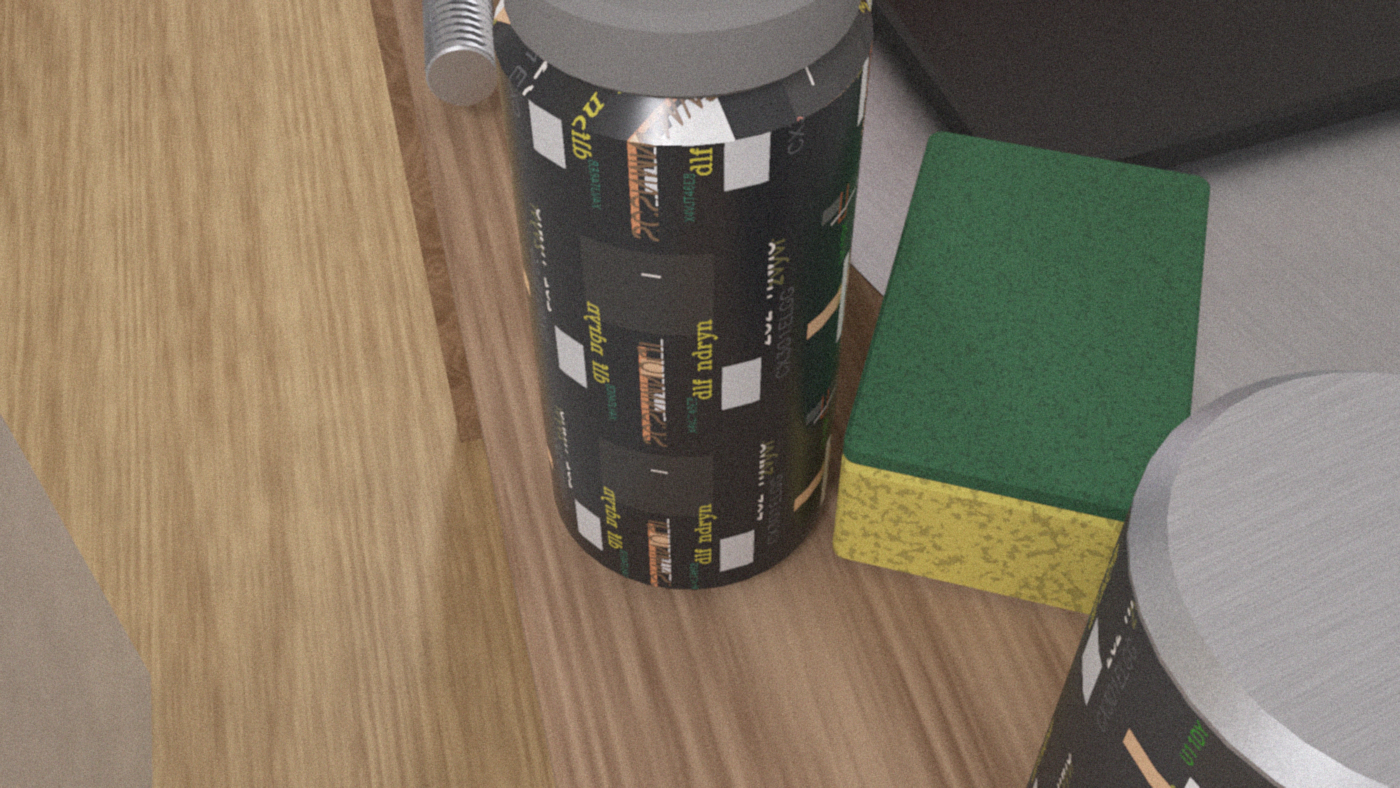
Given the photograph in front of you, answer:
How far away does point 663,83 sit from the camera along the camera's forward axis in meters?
0.210

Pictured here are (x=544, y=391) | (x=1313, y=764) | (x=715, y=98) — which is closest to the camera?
(x=1313, y=764)

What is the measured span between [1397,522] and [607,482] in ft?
0.473

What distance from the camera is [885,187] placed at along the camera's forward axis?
1.297ft

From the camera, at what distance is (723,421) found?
0.265 m

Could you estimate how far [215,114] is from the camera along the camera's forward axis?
1.455 meters

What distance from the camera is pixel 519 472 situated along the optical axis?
334 millimetres

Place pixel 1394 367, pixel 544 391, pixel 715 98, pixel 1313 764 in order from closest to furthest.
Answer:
1. pixel 1313 764
2. pixel 715 98
3. pixel 544 391
4. pixel 1394 367

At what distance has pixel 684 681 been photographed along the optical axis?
299mm

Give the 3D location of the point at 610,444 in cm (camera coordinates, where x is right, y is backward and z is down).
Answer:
(-1.7, -27.5, 0.9)

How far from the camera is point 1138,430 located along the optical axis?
289mm

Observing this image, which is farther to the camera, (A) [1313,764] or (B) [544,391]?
(B) [544,391]

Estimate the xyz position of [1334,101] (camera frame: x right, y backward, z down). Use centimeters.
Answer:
(17.4, -40.2, -8.0)

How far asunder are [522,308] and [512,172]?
12.2 cm

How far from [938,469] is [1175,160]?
159 mm

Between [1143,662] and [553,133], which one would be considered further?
[553,133]

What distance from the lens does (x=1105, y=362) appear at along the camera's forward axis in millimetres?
301

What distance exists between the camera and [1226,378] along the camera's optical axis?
0.351 metres

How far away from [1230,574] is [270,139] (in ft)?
4.473

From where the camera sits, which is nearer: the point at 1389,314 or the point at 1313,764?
the point at 1313,764

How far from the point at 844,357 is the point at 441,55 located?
0.132m

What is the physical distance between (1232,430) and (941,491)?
9.4cm

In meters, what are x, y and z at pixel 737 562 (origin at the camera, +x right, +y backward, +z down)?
(0.008, -0.301, 0.035)
